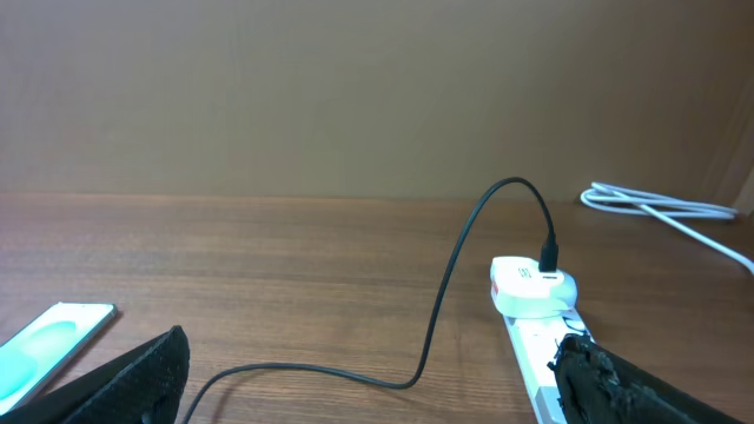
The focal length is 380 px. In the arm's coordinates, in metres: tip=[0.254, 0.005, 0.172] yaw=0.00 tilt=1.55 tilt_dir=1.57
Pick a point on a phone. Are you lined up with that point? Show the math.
Phone: pixel (40, 349)
Going straight down, the gripper lands: below the picture
Error right in the picture ~ -0.289 m
Error up in the picture ~ 0.172 m
Picture right, in the arm's axes = (cos(yaw), sin(yaw)) = (cos(0.00), sin(0.00)) = (1.000, 0.000)
Picture up, in the arm's axes = (-sin(yaw), cos(yaw)) = (0.000, 1.000)
Move = error right * picture right + error up * picture up = -0.289 * (1.000, 0.000) + 0.172 * (0.000, 1.000) = (-0.289, 0.172) m
Goal = tip + move = (0.254, 0.005) + (-0.289, 0.172) = (-0.035, 0.177) m
Distance to move = sqrt((-0.289)**2 + 0.172**2) = 0.336 m
Lined up (within 0.02 m)? 0.336 >= 0.02, so no
